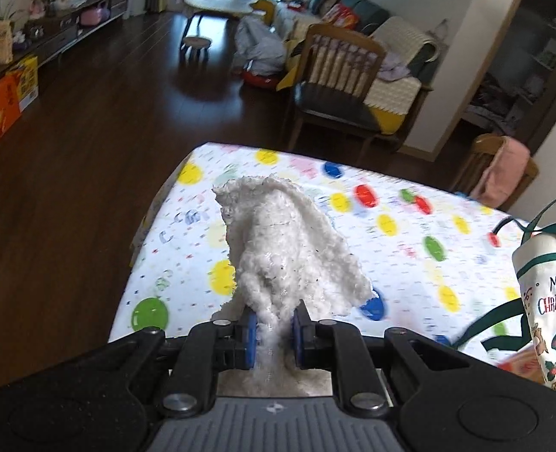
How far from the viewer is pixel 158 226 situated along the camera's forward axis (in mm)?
386

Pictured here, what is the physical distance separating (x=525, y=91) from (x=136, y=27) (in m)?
4.319

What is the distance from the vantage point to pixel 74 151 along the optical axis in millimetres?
1444

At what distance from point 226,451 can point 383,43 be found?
7.611 ft

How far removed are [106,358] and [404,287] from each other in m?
0.415

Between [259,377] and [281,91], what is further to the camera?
[281,91]

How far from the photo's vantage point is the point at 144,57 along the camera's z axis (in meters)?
2.399

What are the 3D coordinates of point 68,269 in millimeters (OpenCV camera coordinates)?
(-797, 163, 1027)

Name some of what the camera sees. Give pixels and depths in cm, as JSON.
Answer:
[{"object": "fluffy white cloth", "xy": [286, 254], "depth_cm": 13.8}]

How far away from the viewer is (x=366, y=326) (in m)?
0.362

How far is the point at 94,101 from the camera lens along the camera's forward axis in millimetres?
1789

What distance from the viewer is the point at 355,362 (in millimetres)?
75

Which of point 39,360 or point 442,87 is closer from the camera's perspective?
point 39,360

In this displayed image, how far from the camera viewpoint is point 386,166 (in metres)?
2.001

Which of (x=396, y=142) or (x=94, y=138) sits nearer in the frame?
(x=94, y=138)

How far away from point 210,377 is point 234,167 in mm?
449

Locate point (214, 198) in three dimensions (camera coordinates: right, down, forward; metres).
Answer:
(-0.089, -0.039, 0.440)

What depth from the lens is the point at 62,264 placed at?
40.51 inches
